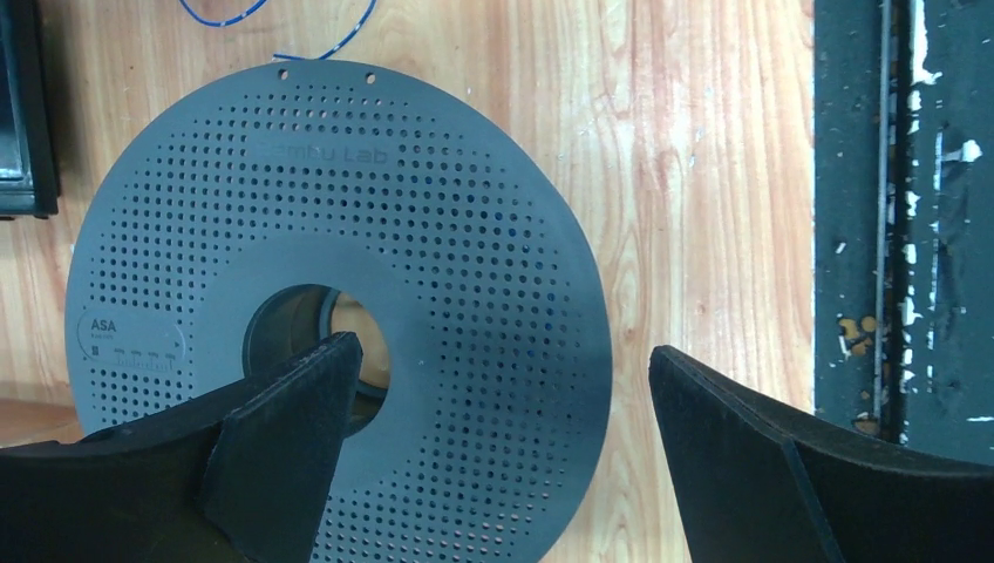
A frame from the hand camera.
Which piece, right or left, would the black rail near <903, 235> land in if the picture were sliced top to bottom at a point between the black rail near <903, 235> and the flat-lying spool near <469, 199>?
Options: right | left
right

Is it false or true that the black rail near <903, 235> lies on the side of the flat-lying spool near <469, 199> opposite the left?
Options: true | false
true

